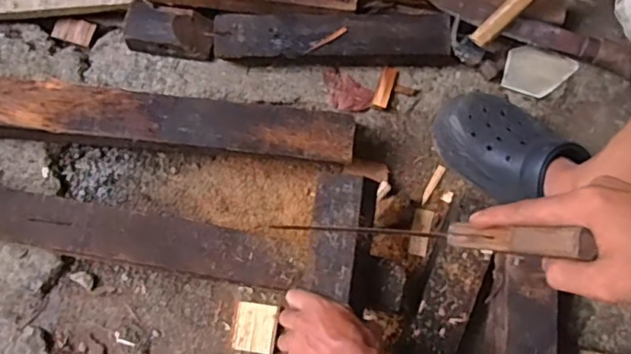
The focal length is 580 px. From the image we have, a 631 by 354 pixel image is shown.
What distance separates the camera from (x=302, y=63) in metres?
0.788

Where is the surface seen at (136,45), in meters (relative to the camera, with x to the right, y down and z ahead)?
(-0.244, -0.180, 0.786)

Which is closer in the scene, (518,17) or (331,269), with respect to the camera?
(331,269)

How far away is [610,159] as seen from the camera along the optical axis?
0.593 meters

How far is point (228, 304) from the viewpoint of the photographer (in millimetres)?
758

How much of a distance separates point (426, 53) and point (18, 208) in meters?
0.534

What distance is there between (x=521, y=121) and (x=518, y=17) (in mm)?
141

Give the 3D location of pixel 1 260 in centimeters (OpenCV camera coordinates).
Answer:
(-40.7, 10.8, 74.7)

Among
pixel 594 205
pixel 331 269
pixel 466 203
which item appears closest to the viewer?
pixel 594 205

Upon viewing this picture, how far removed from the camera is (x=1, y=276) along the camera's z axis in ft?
2.444

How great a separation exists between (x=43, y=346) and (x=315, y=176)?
409 mm

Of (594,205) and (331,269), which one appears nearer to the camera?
(594,205)

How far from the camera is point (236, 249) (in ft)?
2.195

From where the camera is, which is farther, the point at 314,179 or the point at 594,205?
the point at 314,179

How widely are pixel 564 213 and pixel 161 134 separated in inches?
18.83

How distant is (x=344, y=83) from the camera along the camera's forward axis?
79.1 centimetres

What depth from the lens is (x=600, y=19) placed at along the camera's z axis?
813mm

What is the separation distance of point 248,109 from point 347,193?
16.5 centimetres

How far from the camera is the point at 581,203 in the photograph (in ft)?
1.197

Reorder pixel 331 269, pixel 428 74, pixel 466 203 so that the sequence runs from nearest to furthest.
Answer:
pixel 331 269, pixel 466 203, pixel 428 74

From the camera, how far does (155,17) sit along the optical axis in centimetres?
77.6

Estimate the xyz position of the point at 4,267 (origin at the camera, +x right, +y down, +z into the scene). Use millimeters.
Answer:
(-402, 118, 746)

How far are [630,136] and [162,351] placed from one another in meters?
0.607
